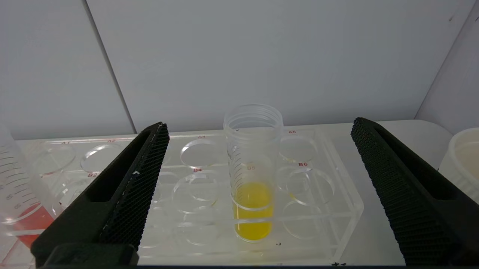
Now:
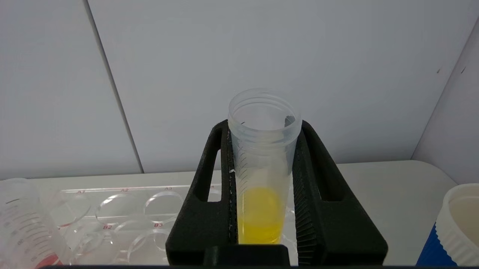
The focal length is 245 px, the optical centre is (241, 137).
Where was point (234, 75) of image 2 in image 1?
[227, 24]
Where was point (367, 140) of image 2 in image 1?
[369, 98]
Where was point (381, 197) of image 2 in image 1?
hidden
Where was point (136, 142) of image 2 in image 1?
[126, 100]
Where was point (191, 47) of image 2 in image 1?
out of view
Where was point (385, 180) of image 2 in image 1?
hidden
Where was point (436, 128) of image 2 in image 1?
[443, 84]
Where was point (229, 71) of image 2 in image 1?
[222, 19]
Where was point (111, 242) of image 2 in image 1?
hidden
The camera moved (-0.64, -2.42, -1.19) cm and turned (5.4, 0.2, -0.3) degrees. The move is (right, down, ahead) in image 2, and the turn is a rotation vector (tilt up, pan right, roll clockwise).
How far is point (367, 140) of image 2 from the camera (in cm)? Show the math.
In image 1: (369, 98)
Lens distortion: small
With the camera's turn undone = (369, 98) rotated by (-5.4, -0.2, 0.3) degrees = (367, 122)
Parallax in y = 122 - 140 = -18 px
Pixels from centre = 122 - 137 = -15 px
Depth = (focal length × move down - pixels from centre × move ahead) / parallax = (245 × (-2.42) - (-15) × (-1.19)) / (-18) = (-592.9 - 17.85) / (-18) = -610.75 / (-18) = 33.9 cm
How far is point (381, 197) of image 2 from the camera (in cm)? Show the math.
In image 1: hidden, so can't triangulate
Depth by eye ≈ 28.5 cm
